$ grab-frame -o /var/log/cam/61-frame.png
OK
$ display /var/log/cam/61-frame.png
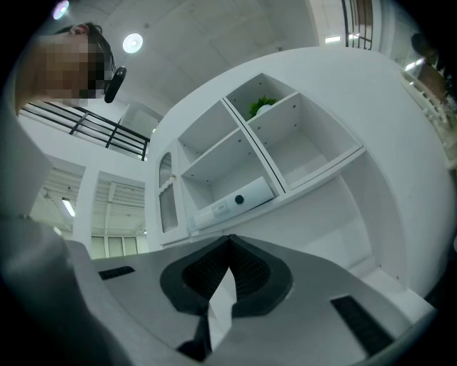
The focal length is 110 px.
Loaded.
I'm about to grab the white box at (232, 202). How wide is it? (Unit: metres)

I'd say 0.067m.

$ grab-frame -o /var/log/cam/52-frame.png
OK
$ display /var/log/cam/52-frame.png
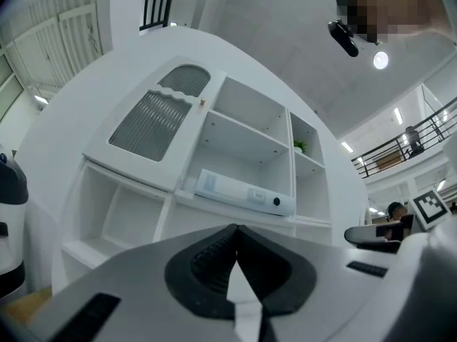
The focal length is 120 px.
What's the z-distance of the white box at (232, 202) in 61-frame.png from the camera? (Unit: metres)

About 0.310m from the camera.

